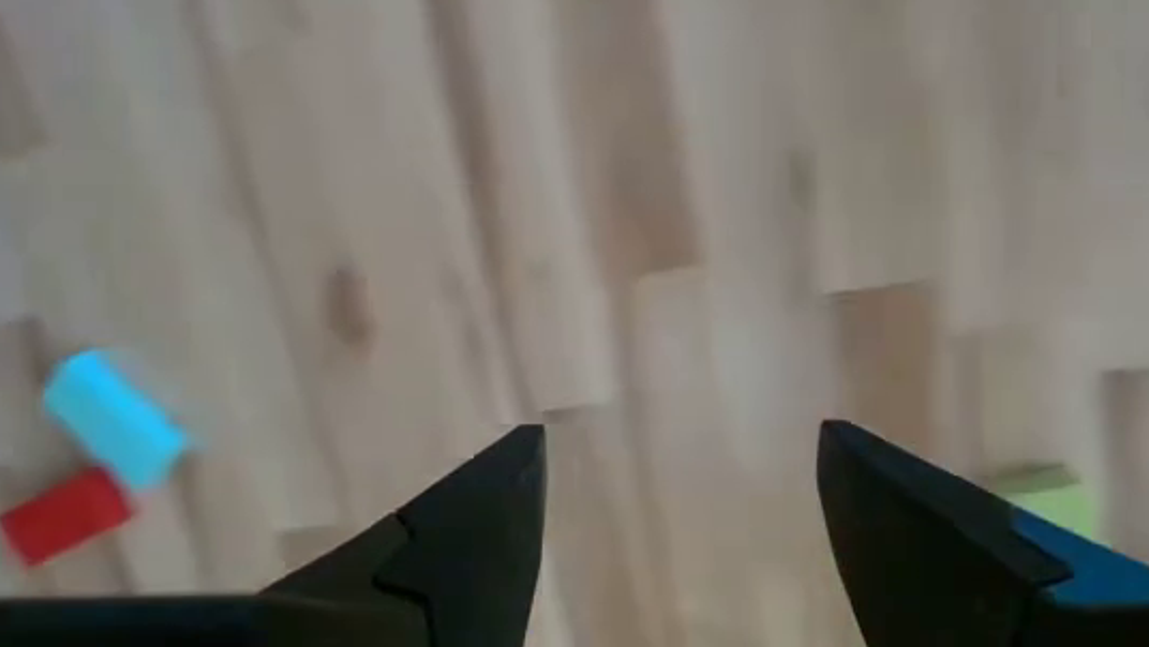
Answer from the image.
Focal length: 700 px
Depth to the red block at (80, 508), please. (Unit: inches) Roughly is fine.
13 inches

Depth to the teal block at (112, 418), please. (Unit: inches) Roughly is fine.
12 inches

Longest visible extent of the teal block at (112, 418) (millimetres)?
68 millimetres

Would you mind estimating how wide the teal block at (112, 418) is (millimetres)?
35 millimetres

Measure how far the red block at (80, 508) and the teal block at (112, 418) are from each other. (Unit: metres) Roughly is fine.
0.05 metres

